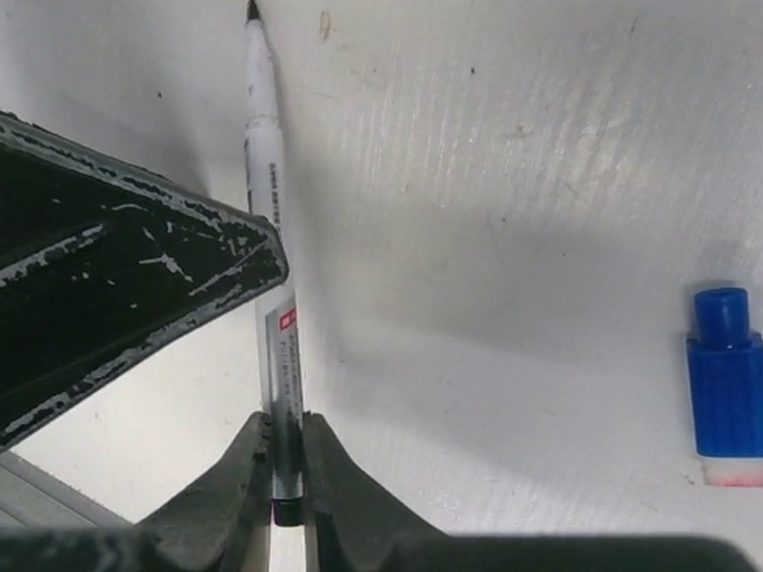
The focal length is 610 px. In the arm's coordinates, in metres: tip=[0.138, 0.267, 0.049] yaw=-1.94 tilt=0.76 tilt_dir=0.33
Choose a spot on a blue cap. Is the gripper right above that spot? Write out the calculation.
Blue cap: pixel (729, 372)
Going straight down, the gripper lands at: (350, 386)
Error right in the image ≈ 0.087 m
Error up in the image ≈ 0.024 m
Image right, in the arm's axes = (cos(yaw), sin(yaw)) = (cos(-1.94), sin(-1.94)) = (-0.361, -0.933)
Image up, in the arm's axes = (-sin(yaw), cos(yaw)) = (0.933, -0.361)
Move = error right · image right + error up · image up = 0.087 · (-0.361, -0.933) + 0.024 · (0.933, -0.361) = (-0.009, -0.090) m
Goal = tip + move = (0.138, 0.267) + (-0.009, -0.090) = (0.129, 0.177) m
Length of the move = √((-0.009)² + (-0.090)²) = 0.090 m
Lined up (within 0.02 m)? 0.090 ≥ 0.02, so no
